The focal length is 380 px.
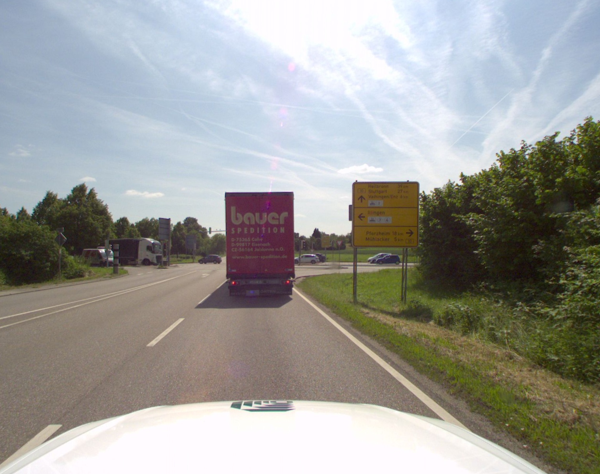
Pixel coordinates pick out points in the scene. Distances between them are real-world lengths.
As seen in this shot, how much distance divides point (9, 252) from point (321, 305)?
24191 mm

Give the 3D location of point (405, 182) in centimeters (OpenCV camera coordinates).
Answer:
(392, -204, 1531)

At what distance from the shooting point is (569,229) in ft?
30.1

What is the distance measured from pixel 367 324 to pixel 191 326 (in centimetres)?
383

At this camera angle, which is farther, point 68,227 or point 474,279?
point 68,227

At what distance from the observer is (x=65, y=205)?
135 feet

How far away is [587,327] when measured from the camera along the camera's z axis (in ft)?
21.7

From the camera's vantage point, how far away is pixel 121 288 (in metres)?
18.0

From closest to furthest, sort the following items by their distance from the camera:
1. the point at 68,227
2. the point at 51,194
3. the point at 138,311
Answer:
the point at 138,311, the point at 68,227, the point at 51,194

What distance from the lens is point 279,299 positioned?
13609 mm

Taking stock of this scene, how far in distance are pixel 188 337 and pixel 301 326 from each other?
99.5 inches

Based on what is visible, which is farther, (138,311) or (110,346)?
(138,311)

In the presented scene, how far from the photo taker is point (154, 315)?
31.0 ft

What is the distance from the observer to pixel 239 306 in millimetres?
11325

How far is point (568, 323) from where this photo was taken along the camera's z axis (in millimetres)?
6879

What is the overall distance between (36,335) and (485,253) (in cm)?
1225

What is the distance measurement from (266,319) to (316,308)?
2443 millimetres

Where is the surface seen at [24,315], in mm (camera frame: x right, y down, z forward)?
(-7323, 2056, 9189)

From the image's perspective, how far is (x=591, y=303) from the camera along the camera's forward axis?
6941 mm

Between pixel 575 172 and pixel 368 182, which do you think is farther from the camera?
pixel 368 182

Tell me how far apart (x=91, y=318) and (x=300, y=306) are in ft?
19.1

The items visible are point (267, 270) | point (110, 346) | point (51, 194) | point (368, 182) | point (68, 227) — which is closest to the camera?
point (110, 346)

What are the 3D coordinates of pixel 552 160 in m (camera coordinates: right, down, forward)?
(6.93, -2.06, 11.67)
